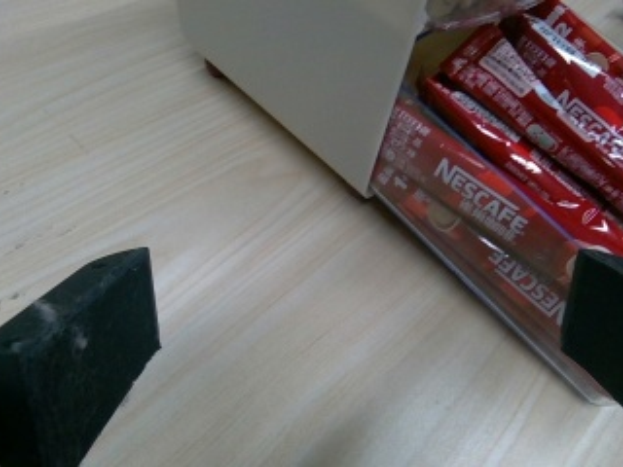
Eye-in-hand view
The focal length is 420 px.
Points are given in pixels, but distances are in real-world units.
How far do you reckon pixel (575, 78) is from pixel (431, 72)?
2.4 inches
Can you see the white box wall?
yes
